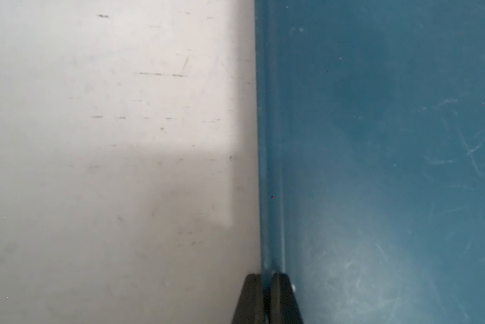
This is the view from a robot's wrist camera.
Quick sanity check: is the blue tray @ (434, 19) closer than 7cm to the end effector tips? (Y/N)
Answer:
N
